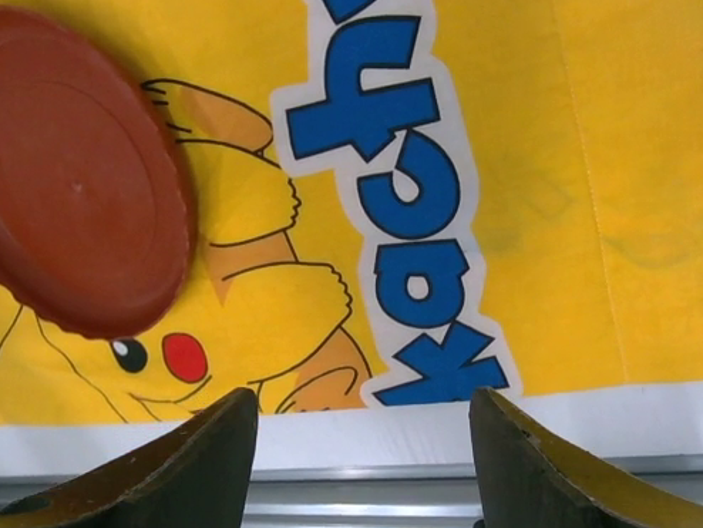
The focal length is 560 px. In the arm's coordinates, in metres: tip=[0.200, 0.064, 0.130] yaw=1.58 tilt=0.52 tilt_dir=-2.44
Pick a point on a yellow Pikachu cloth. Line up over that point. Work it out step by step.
Yellow Pikachu cloth: pixel (458, 184)
Spot straight below the gripper: (456, 247)
Gap right in the image: about -0.001 m
Gap up in the image: about 0.029 m
Image right, in the arm's axes = (cos(yaw), sin(yaw)) = (cos(1.58), sin(1.58)) = (-0.009, 1.000)
Image up, in the arm's axes = (-sin(yaw), cos(yaw)) = (-1.000, -0.009)
Move = gap right * image right + gap up * image up = -0.001 * (-0.009, 1.000) + 0.029 * (-1.000, -0.009) = (-0.029, -0.001) m
Goal = tip + move = (0.200, 0.064) + (-0.029, -0.001) = (0.171, 0.063) m
Distance to move = sqrt((-0.029)^2 + (-0.001)^2) = 0.029 m
Lined up before moving (within 0.02 m)? 0.029 >= 0.02, so no
